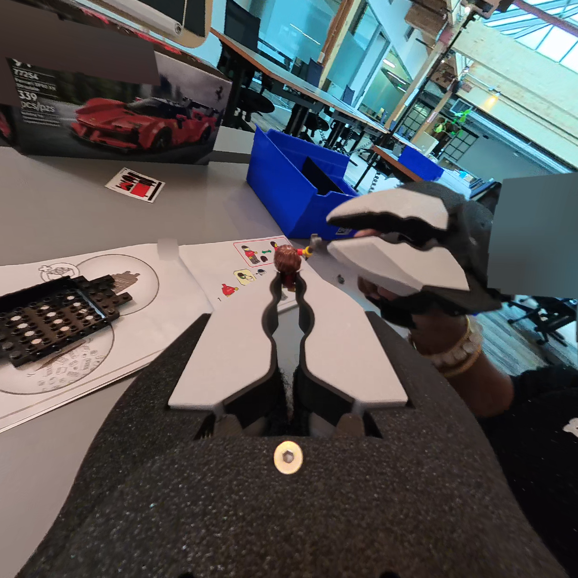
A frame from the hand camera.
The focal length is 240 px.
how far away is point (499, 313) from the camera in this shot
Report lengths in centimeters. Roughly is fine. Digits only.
293
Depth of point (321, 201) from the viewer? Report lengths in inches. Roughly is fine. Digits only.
15
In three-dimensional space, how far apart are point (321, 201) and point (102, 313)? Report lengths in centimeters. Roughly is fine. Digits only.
31
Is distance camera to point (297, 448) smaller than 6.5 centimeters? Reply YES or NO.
YES.
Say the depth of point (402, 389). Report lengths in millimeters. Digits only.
67
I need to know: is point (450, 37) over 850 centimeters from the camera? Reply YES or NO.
NO.
